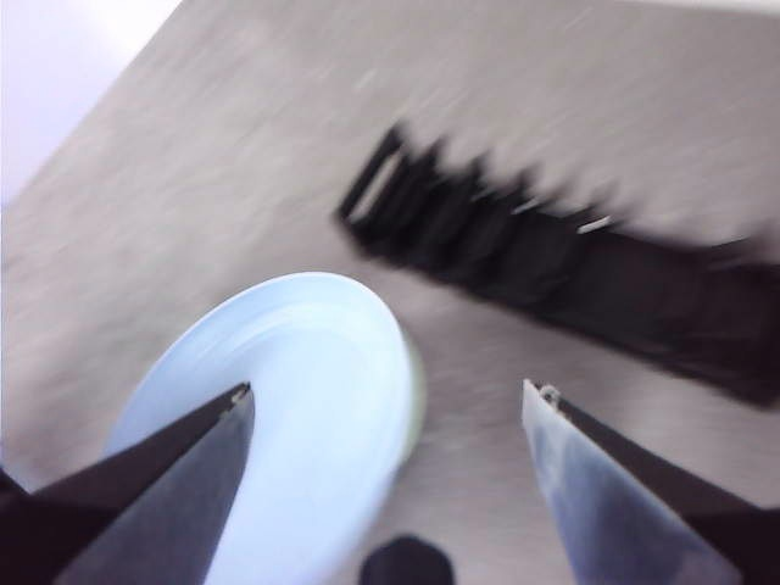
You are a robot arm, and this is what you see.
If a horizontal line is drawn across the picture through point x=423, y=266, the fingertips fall below it.
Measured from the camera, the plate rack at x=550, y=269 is 485 millimetres away.
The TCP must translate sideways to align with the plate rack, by 134 millimetres right.
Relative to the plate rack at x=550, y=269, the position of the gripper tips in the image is lower.
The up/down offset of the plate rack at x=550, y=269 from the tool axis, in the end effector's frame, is 86 millimetres down.
